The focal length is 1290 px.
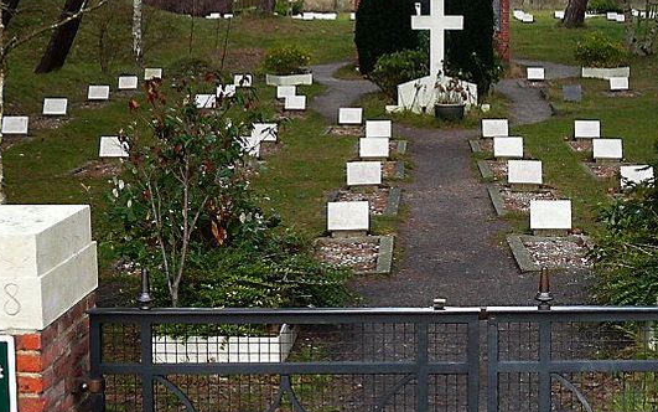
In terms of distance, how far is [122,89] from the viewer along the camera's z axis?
94.2 ft

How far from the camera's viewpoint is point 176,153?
10.3 m

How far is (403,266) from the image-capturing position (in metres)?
13.6

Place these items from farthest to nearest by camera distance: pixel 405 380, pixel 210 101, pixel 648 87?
pixel 648 87 → pixel 210 101 → pixel 405 380

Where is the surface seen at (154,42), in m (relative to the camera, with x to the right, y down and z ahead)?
(-4.66, -4.35, 34.76)

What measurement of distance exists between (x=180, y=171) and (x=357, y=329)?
2.04m

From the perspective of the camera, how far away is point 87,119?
24.6 metres

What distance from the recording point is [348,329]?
10.6 metres

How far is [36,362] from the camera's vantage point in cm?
411

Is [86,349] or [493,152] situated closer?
[86,349]

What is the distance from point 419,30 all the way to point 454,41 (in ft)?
2.46

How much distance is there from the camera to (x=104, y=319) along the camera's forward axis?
466 cm

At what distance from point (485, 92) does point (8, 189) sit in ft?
38.9

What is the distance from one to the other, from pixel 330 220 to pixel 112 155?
6363 mm

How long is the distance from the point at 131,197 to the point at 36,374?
647cm

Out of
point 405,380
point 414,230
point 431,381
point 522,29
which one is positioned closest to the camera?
point 405,380

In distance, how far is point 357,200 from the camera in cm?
1702

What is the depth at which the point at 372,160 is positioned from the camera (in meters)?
19.8

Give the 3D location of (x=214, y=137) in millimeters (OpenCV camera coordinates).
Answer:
(-927, -559, 10560)

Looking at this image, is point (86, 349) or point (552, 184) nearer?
point (86, 349)

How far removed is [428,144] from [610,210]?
9411 mm

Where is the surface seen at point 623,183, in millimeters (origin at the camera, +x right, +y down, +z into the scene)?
(3508, -273, 15310)

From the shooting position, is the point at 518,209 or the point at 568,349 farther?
the point at 518,209
